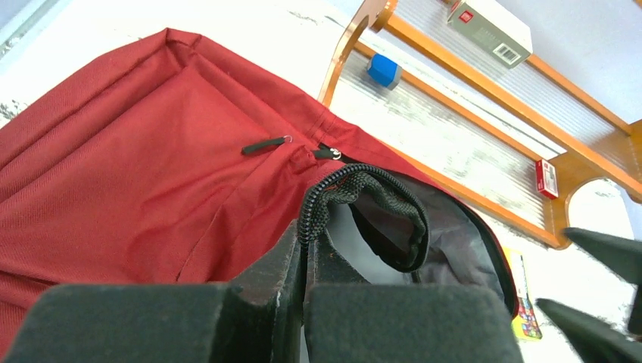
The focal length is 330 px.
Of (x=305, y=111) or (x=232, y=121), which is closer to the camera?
(x=232, y=121)

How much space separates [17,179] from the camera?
0.228 metres

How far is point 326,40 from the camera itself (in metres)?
0.535

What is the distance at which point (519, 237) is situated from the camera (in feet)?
1.834

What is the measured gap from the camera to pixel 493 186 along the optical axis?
0.580 meters

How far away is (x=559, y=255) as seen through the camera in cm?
59.0

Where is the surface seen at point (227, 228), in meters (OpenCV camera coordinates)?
(-0.089, 0.040, 0.301)

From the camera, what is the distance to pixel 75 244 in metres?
0.247

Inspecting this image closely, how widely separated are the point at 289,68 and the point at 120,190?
297 mm

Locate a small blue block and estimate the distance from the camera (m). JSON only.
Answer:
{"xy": [384, 69], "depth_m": 0.517}

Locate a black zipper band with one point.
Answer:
(356,185)

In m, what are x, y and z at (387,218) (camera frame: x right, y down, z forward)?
(0.035, 0.019, 0.181)

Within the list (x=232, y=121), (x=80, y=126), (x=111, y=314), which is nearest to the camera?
(x=111, y=314)

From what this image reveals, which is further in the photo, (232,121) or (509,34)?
(509,34)

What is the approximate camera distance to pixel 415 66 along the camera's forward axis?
59.0cm

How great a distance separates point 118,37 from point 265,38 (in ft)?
0.614

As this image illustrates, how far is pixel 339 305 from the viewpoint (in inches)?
1.28

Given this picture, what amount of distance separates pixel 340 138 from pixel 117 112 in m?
0.234

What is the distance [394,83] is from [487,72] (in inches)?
5.47
